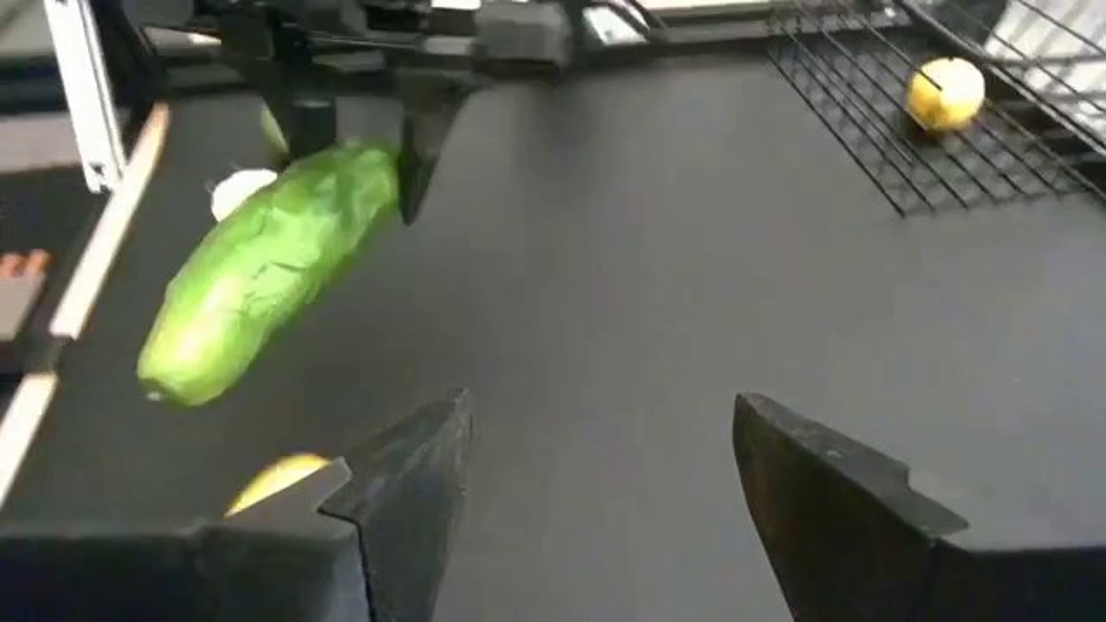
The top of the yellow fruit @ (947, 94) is 45 mm above the table.
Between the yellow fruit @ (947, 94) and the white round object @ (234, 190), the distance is 516 mm.
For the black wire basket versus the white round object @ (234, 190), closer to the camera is the white round object.
